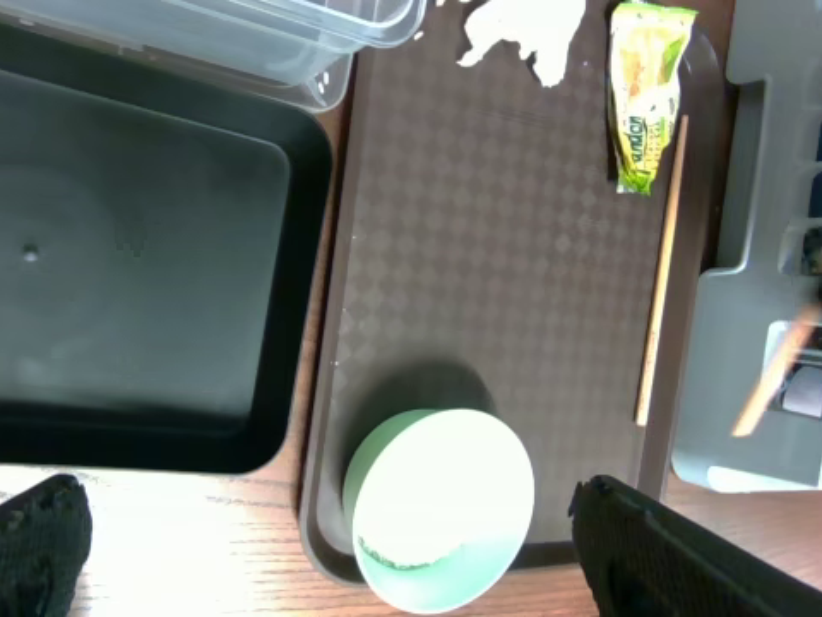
Prompt: How much more forward travel do the fingers need to be level with the black tray located at (53,204) (centimetres)?
Response: About 20 cm along the axis.

Prompt: Estimate how far the black tray located at (53,204) sits to the left or right of the gripper tips. (Unit: centimetres)
Response: For the black tray located at (53,204): 14 cm left.

